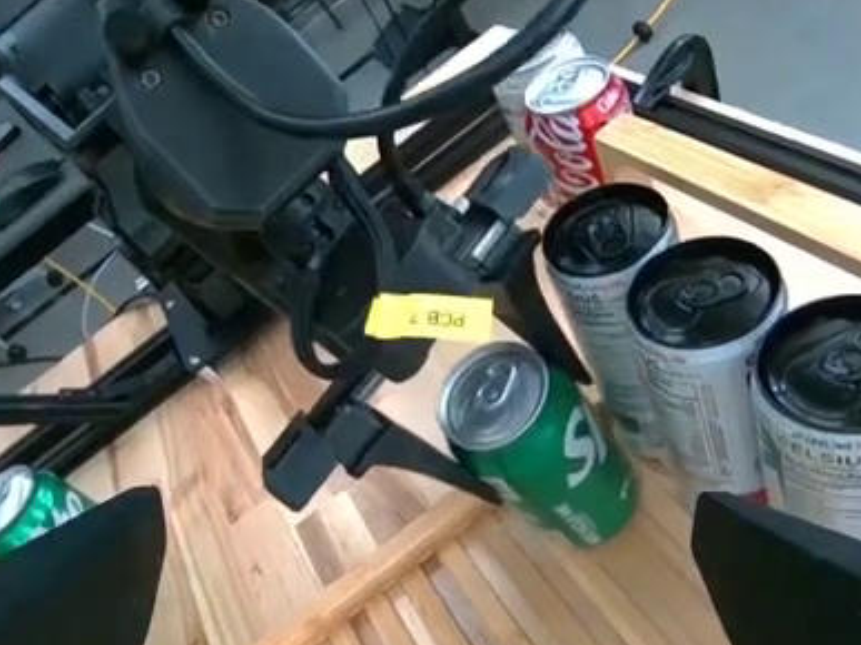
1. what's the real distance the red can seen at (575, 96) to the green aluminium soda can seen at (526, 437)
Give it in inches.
It's about 9.6 inches.
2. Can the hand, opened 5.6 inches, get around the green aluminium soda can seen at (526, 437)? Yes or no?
Yes.
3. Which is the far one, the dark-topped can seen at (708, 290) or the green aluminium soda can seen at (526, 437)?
My answer is the green aluminium soda can.
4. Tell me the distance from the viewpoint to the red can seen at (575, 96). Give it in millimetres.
That's 438 millimetres.
